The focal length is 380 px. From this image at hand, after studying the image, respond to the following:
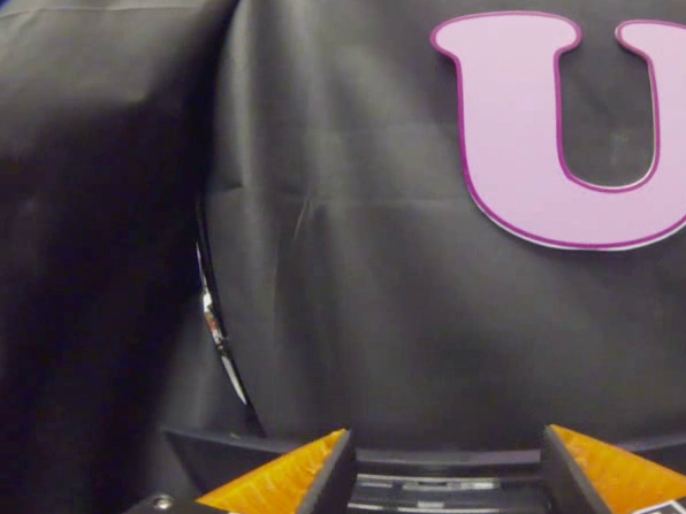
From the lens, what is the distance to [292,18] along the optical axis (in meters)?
0.32

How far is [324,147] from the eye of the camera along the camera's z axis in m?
0.38

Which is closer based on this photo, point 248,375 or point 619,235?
point 619,235

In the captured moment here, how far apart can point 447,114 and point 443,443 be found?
415 millimetres

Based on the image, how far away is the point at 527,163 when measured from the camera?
325 mm

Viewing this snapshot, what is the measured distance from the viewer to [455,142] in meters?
0.35

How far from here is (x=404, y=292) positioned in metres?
0.39

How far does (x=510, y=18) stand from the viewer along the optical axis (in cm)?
28.5

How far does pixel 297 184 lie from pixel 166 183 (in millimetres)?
134

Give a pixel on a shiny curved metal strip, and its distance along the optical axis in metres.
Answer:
[211, 313], 0.398 metres

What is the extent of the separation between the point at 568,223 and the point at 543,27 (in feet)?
0.80

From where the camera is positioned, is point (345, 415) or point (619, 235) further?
point (345, 415)

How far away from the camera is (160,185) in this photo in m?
0.31

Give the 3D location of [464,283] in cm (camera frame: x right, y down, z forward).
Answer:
(12.3, 3.1, 37.0)

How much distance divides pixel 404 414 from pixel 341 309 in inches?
6.01

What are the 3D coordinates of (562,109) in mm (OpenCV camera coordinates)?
(201, -174, 299)

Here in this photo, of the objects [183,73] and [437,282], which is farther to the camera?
[437,282]

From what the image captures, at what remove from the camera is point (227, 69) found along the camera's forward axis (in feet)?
1.05
